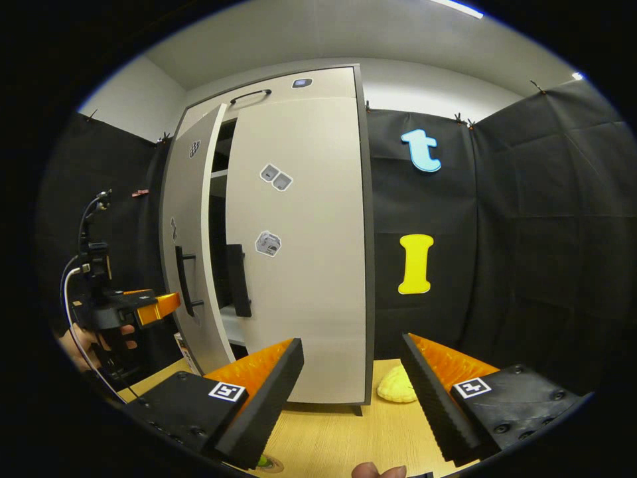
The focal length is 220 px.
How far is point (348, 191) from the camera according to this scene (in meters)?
0.35

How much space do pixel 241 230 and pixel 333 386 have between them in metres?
0.43

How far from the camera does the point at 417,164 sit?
0.91m

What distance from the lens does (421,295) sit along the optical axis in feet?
3.06

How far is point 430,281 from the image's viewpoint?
3.039 feet

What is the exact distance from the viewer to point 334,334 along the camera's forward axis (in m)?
0.36

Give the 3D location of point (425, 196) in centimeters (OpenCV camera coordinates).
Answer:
(51.6, -24.3, 92.2)

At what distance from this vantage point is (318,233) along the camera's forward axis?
358mm

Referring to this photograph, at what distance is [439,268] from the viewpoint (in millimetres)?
920

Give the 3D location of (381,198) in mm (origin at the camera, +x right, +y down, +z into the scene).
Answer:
(293, -215, 946)

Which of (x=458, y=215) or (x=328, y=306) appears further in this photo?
(x=458, y=215)

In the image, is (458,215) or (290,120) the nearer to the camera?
(290,120)

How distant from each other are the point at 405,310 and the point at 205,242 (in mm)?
976

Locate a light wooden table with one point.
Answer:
[332, 438]

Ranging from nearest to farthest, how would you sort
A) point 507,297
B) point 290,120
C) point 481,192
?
1. point 290,120
2. point 507,297
3. point 481,192

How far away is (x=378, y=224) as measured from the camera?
948 millimetres

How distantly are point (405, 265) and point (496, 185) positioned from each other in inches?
26.05

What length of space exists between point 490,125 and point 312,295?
1.26m

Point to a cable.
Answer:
(68, 305)
